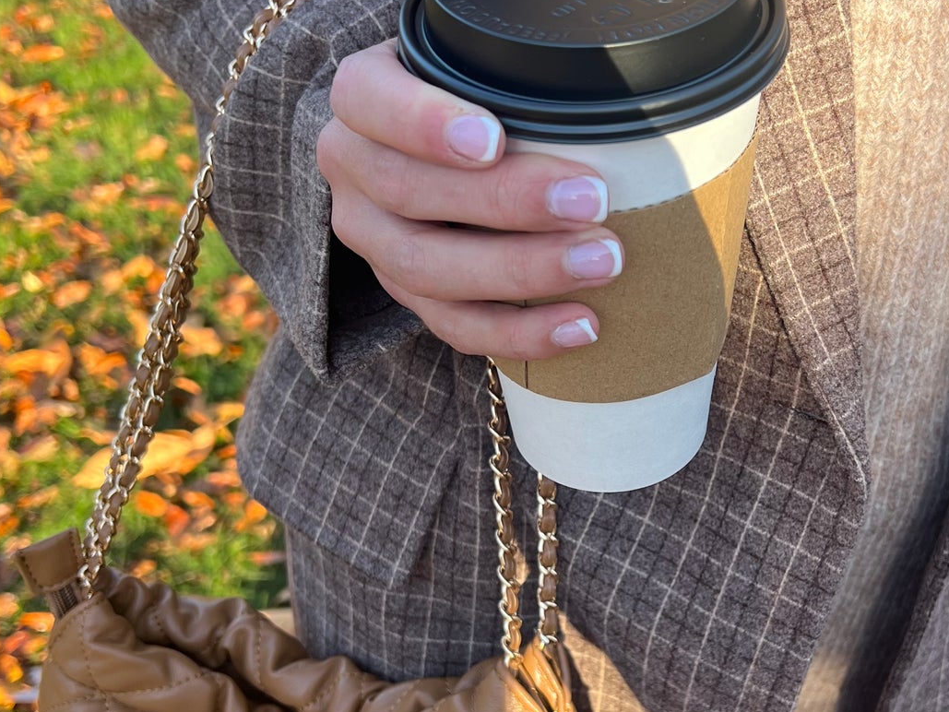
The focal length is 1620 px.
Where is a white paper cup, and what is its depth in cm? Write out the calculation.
Position in the image: (642, 311)
Endpoints: (586, 489), (756, 94)
Span in the image = sqrt((756 - 586)**2 + (489 - 94)**2) = 430 px
Actual span ~ 10.9 cm
Depth = focal length * actual span / span in the image = 1620 * 10.9 / 430 = 41.1 cm
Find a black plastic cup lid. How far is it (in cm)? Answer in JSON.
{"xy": [590, 9], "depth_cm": 37.2}
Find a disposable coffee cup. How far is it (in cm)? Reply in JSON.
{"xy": [622, 109], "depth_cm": 35.8}
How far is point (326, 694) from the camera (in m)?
0.564
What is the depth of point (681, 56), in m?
0.363
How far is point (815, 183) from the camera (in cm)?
45.4
